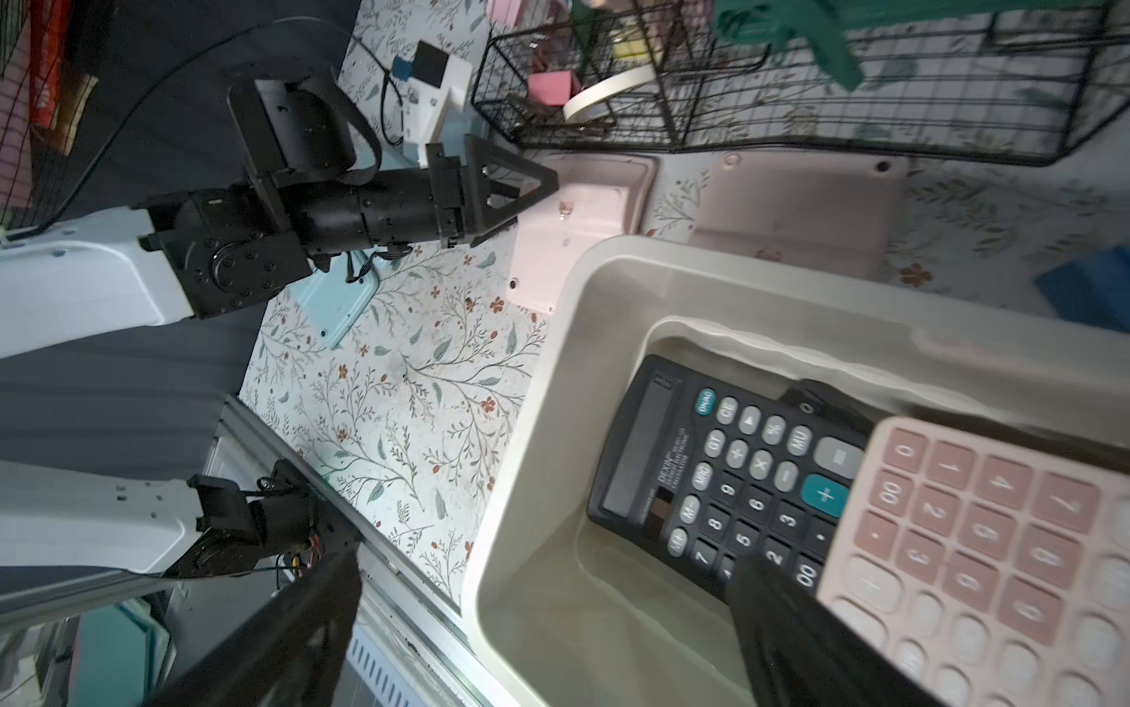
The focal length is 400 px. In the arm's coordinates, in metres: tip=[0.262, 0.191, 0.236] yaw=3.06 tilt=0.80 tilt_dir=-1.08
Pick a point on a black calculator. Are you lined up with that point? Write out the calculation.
Black calculator: pixel (727, 469)
Going straight down, the gripper lands at: (692, 480)
Gap right in the picture ≈ 0.022 m
Gap up in the picture ≈ 0.007 m
Picture right, in the arm's axes = (cos(yaw), sin(yaw)) = (cos(3.06), sin(3.06)) = (-0.997, 0.082)
Picture up, in the arm's axes = (-sin(yaw), cos(yaw)) = (-0.082, -0.997)
Move = gap right · picture right + gap up · picture up = 0.022 · (-0.997, 0.082) + 0.007 · (-0.082, -0.997) = (-0.023, -0.005) m
Target = tip + move = (0.262, 0.191) + (-0.023, -0.005) = (0.239, 0.186) m
Length of the move = √((-0.023)² + (-0.005)²) = 0.024 m
Lined up (within 0.02 m)? 0.024 ≥ 0.02, so no
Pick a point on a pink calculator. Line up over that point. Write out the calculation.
Pink calculator: pixel (979, 563)
Going straight down, the gripper lands at: (692, 480)
Gap right in the picture ≈ 0.122 m
Gap up in the picture ≈ -0.022 m
Picture right, in the arm's axes = (cos(yaw), sin(yaw)) = (cos(3.06), sin(3.06)) = (-0.997, 0.082)
Picture up, in the arm's axes = (-sin(yaw), cos(yaw)) = (-0.082, -0.997)
Move = gap right · picture right + gap up · picture up = 0.122 · (-0.997, 0.082) + (-0.022) · (-0.082, -0.997) = (-0.120, 0.032) m
Target = tip + move = (0.262, 0.191) + (-0.120, 0.032) = (0.142, 0.223) m
Length of the move = √((-0.120)² + 0.032²) = 0.124 m
Lined up before moving (within 0.02 m)? 0.124 ≥ 0.02, so no
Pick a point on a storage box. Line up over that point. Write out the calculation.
Storage box: pixel (590, 627)
Going straight down, the gripper lands at: (692, 480)
Gap right in the picture ≈ -0.057 m
Gap up in the picture ≈ -0.079 m
Picture right, in the arm's axes = (cos(yaw), sin(yaw)) = (cos(3.06), sin(3.06)) = (-0.997, 0.082)
Picture up, in the arm's axes = (-sin(yaw), cos(yaw)) = (-0.082, -0.997)
Move = gap right · picture right + gap up · picture up = -0.057 · (-0.997, 0.082) + (-0.079) · (-0.082, -0.997) = (0.063, 0.074) m
Target = tip + move = (0.262, 0.191) + (0.063, 0.074) = (0.325, 0.265) m
Length of the move = √(0.063² + 0.074²) = 0.097 m
Lined up before moving (within 0.02 m)? 0.097 ≥ 0.02, so no
